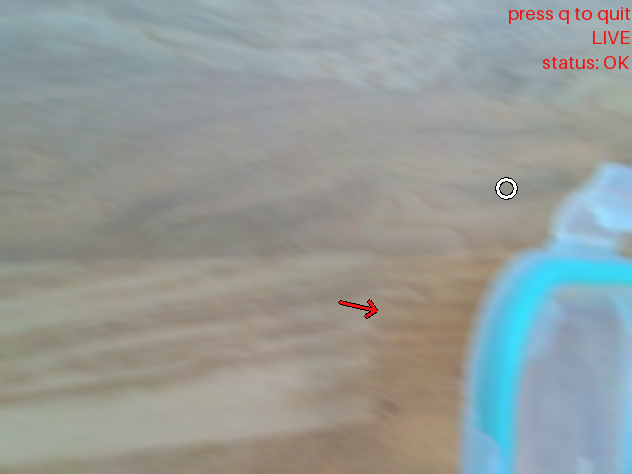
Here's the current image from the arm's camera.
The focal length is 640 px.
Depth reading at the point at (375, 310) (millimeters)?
193

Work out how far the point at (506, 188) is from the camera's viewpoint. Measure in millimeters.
214

